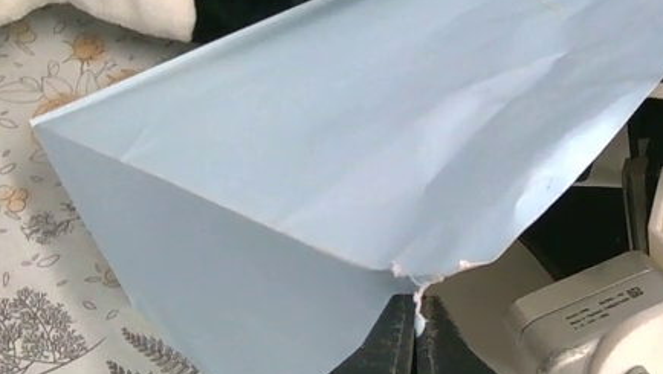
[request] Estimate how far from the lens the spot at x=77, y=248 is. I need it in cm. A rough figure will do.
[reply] 37
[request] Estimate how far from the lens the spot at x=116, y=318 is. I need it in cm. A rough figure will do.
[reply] 36
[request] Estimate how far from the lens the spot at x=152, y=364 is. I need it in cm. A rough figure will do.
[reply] 36
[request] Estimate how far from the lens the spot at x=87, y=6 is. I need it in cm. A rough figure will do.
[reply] 39
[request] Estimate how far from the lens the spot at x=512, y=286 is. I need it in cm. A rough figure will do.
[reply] 27
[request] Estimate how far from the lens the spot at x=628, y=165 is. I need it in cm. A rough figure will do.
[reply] 18
